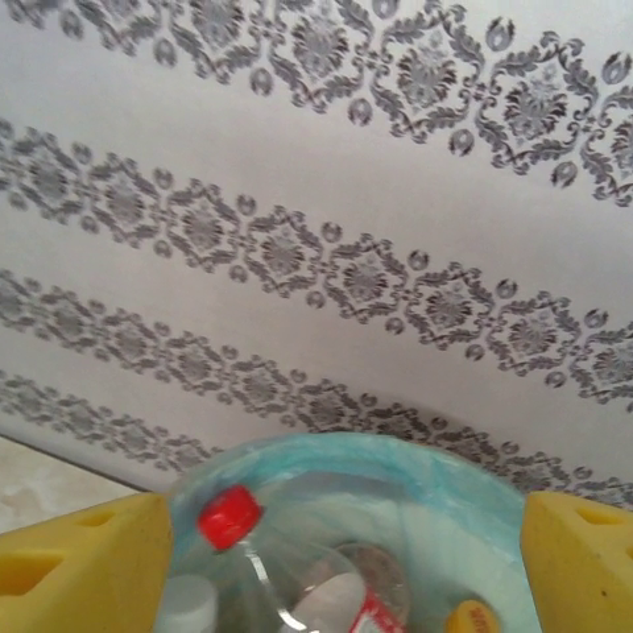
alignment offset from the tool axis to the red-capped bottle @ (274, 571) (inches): left: 1.4 and down: 6.4
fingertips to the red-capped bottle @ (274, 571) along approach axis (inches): 4.6
